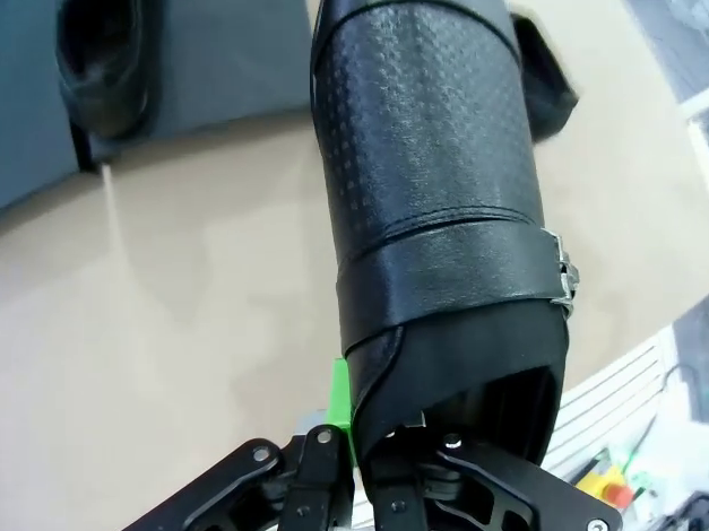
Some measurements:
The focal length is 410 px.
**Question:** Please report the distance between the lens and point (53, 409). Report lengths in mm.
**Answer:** ~310 millimeters

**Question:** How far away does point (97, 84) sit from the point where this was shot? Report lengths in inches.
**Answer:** ~8.4 inches

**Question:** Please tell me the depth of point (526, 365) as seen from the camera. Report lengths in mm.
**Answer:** ~90 millimeters

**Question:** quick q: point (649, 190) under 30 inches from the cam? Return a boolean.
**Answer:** True

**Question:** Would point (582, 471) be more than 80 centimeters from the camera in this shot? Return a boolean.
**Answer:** False

